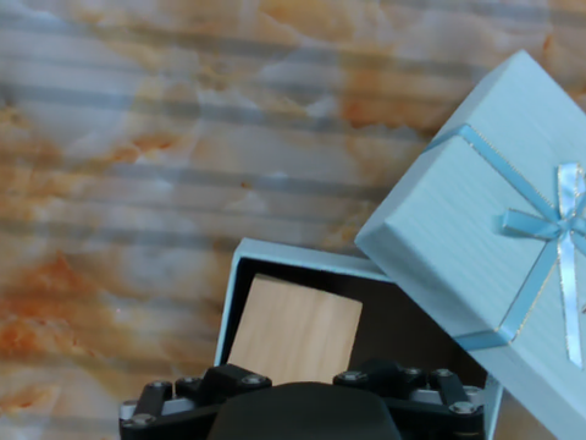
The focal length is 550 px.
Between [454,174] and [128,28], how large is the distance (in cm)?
20.7

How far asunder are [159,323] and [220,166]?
0.103 metres

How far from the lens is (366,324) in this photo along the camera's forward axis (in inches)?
13.11

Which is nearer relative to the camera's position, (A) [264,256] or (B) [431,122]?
(A) [264,256]

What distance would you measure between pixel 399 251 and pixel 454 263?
0.026 meters

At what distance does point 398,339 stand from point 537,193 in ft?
0.399

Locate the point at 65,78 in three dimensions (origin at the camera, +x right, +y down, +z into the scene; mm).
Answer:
(-134, -83, 329)

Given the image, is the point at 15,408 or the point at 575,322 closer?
the point at 575,322

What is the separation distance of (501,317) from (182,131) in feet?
0.677

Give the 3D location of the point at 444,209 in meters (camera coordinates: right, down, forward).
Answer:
(0.071, -0.005, 0.255)

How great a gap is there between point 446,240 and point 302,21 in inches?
6.48

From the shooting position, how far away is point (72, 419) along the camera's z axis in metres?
0.342

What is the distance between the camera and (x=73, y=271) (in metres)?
0.336

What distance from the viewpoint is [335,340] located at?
0.280 metres

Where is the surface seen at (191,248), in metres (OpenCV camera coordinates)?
(-0.062, 0.018, 0.338)

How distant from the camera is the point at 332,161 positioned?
0.338 metres

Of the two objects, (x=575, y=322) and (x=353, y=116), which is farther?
(x=353, y=116)

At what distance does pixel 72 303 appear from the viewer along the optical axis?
33.7cm

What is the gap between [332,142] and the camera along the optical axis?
337mm

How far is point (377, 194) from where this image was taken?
1.116 ft

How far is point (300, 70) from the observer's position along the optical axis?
334 mm
